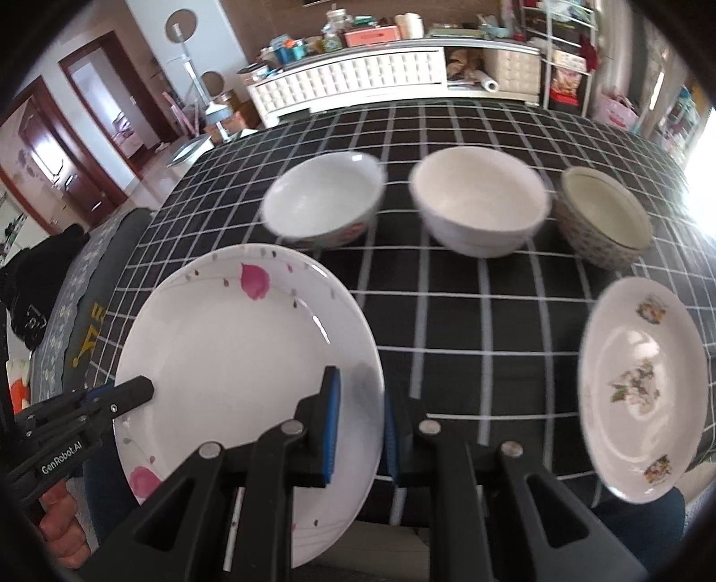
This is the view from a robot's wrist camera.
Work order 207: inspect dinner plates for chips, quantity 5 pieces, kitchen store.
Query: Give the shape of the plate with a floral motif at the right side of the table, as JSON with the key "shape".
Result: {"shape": "oval"}
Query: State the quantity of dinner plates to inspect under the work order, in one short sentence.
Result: The work order calls for 5 pieces to be inspected.
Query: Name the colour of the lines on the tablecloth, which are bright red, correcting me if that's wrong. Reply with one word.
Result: White
Query: what's the real distance pixel (200, 271) to pixel (138, 339)
(Unit: cm) Round it.
Result: The distance from pixel (200, 271) to pixel (138, 339) is 7 cm.
Query: how far apart the plain white bowl near (481, 202) and pixel (249, 420)
(Unit: cm) Round it.
Result: Straight-line distance, the plain white bowl near (481, 202) to pixel (249, 420): 24 cm.
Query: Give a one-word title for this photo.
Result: Tableware
